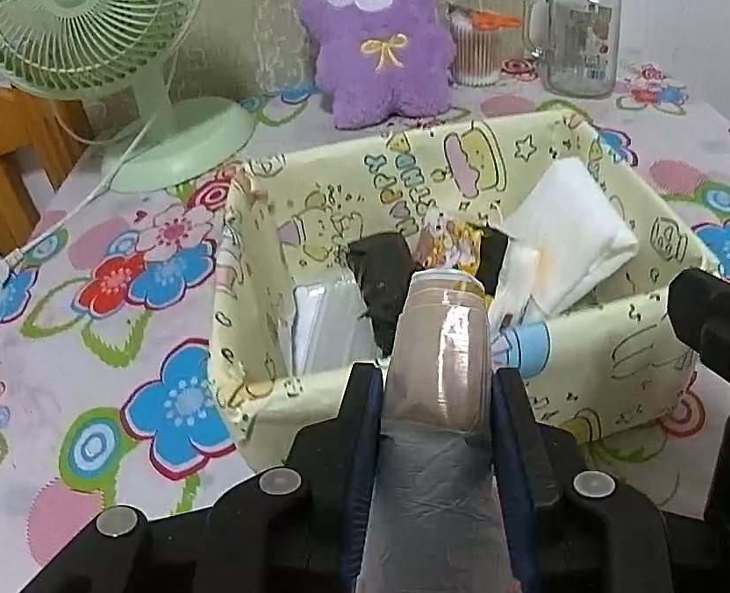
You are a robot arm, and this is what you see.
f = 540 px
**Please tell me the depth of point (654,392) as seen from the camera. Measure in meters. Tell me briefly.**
The distance from the camera to point (654,392) is 0.211 meters.

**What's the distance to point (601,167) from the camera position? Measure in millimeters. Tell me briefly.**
Seen from the camera, point (601,167) lies at a depth of 250 millimeters.

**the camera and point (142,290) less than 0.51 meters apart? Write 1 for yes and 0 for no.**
1

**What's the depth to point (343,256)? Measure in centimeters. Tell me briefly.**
In this image, the depth of point (343,256) is roughly 31.9 centimeters.

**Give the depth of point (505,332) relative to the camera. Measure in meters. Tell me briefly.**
From the lens, point (505,332) is about 0.171 meters away.

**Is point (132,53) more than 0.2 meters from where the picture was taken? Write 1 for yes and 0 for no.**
1

